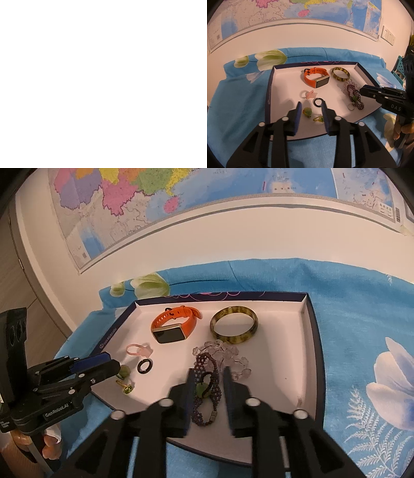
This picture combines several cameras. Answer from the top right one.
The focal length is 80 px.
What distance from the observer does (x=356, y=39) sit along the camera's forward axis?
0.936 feet

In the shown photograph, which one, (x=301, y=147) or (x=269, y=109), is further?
(x=269, y=109)

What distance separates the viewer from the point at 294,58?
274 mm

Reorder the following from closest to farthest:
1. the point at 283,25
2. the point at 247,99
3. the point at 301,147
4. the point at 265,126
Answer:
1. the point at 265,126
2. the point at 301,147
3. the point at 247,99
4. the point at 283,25

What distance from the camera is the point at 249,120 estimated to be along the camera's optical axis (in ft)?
0.371

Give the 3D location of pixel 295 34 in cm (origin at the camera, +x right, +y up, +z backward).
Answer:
(-5.4, 17.0, -23.7)

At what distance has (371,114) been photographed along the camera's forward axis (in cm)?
14.8

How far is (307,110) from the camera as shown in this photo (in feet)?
0.466

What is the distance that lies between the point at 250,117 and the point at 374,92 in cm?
25.9

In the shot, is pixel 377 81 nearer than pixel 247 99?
No

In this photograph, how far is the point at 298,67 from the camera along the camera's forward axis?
0.733ft

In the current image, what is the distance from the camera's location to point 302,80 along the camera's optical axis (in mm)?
209

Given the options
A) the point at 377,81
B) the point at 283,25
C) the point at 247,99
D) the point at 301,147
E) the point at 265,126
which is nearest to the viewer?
the point at 265,126

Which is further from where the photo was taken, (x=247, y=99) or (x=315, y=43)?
(x=315, y=43)

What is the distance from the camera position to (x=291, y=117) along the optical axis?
82 millimetres

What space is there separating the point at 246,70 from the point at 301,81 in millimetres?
243

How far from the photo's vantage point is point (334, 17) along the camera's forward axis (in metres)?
0.209

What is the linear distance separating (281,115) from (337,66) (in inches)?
8.79

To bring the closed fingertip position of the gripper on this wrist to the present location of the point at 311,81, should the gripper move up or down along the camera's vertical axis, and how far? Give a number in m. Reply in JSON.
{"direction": "up", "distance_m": 0.038}

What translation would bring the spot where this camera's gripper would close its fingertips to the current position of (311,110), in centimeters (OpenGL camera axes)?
(0.0, -1.7, -1.4)

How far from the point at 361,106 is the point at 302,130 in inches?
5.76

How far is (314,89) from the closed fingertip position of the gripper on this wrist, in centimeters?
6.5

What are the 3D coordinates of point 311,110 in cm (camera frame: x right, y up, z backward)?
(0.0, -5.2, -14.5)

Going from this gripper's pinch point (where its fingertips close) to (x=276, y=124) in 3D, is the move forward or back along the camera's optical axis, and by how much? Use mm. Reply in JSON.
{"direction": "back", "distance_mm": 65}

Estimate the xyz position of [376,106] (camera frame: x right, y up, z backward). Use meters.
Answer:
(0.186, -0.066, -0.163)

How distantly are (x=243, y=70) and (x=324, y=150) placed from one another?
1.202 feet

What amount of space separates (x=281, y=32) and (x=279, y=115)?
0.830 ft
